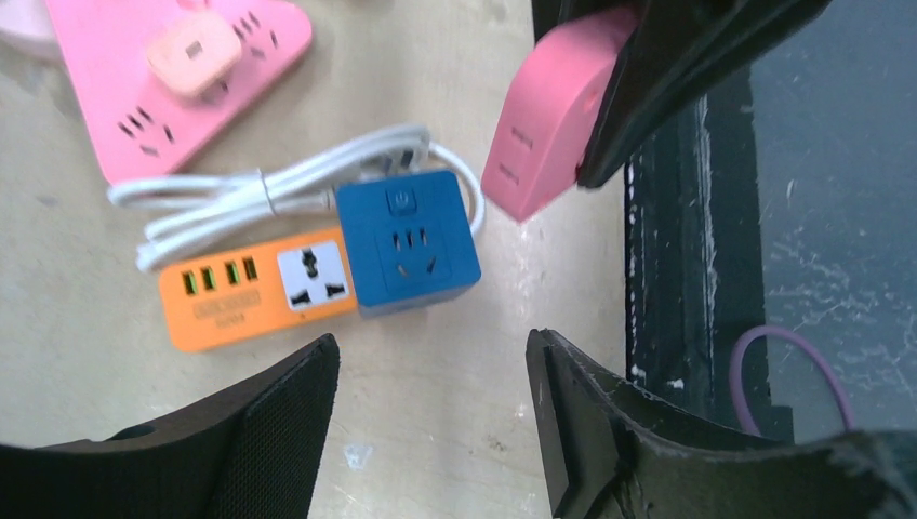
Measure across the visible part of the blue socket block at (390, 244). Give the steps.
Actual size ≈ 5.7 cm
Endpoints: (348, 253), (468, 228)
Apparent size = √((468 − 348)² + (253 − 228)²) = 123 px
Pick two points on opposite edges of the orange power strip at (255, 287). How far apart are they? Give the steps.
Actual size ≈ 4.8 cm
Endpoints: (246, 248), (267, 332)
Apparent size = √((267 − 246)² + (332 − 248)²) = 87 px
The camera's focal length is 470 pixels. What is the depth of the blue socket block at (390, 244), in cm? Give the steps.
Distance from the camera = focal length × actual size ÷ apparent size = 470 × 5.7 ÷ 123 = 21.8 cm
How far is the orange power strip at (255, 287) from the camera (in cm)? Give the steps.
Distance from the camera = focal length × actual size ÷ apparent size = 470 × 4.8 ÷ 87 = 25.9 cm
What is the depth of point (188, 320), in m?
0.24
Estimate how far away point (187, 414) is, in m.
0.09
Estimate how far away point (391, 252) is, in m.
0.21
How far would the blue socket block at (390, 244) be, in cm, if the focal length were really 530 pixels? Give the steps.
Distance from the camera = focal length × actual size ÷ apparent size = 530 × 5.7 ÷ 123 = 24.6 cm
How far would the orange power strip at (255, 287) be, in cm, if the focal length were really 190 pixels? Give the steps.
Distance from the camera = focal length × actual size ÷ apparent size = 190 × 4.8 ÷ 87 = 10.5 cm
